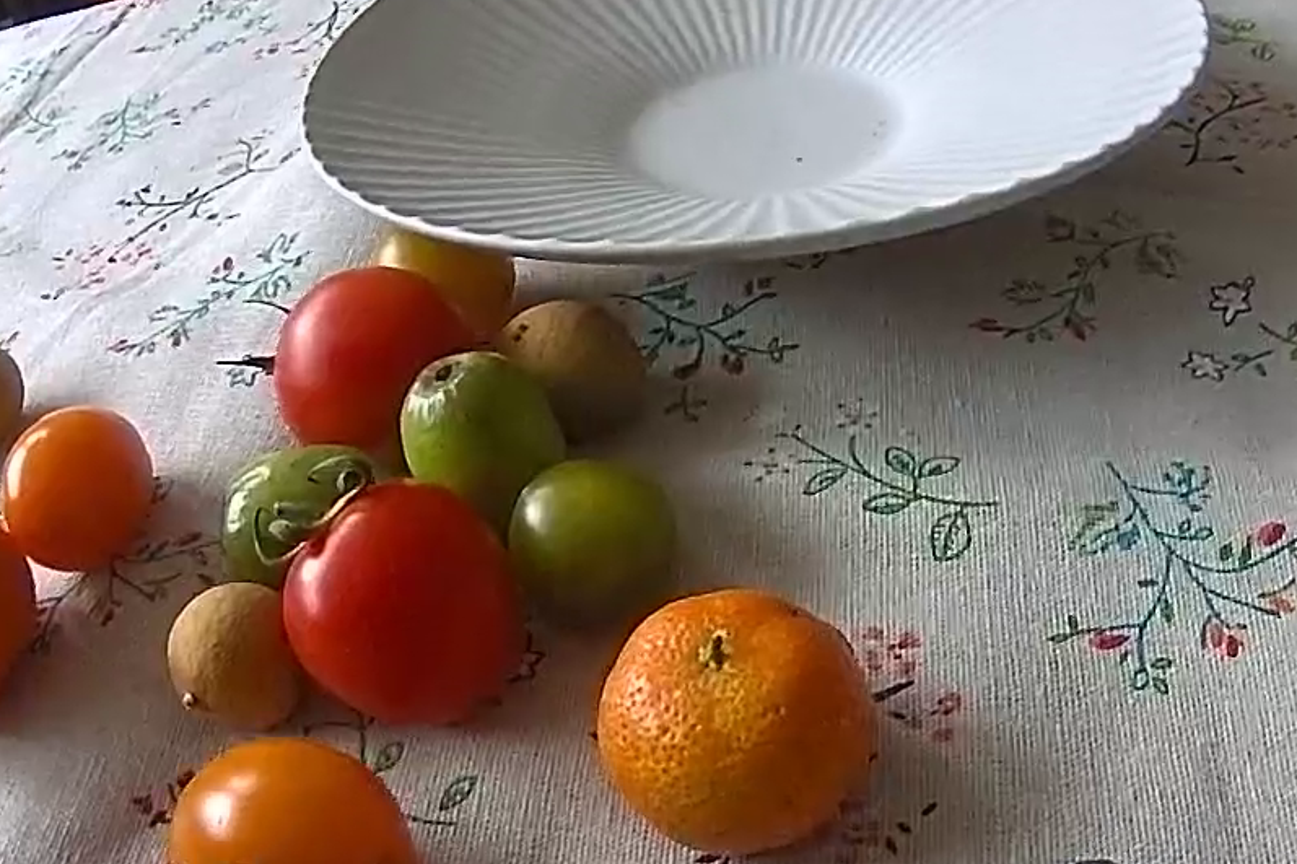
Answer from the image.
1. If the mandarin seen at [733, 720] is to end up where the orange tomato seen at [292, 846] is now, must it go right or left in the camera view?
left
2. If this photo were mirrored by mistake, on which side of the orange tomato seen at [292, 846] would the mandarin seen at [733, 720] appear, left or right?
left
